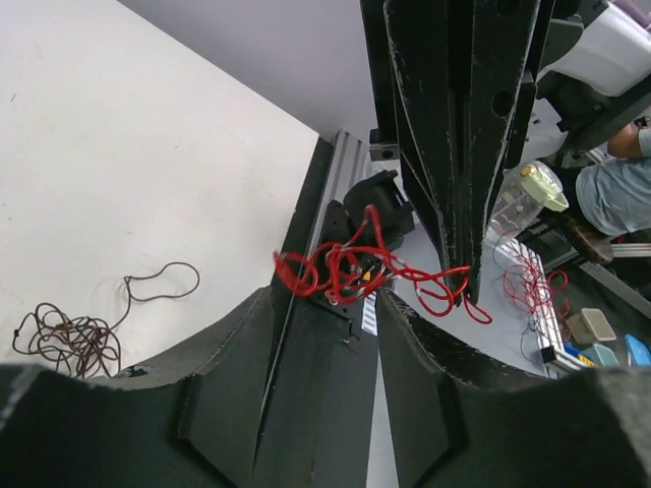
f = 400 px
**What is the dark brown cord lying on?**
It's lying on the white tabletop on the left.

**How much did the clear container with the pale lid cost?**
I can't tell its price from a photo.

**Need depth of the white table seen at (122,153) from the camera. Give it in mm. Number only.**
471

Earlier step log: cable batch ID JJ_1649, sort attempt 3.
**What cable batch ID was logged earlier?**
The logged cable batch ID was JJ_1649.

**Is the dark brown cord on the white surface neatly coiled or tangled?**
tangled, with one loose end

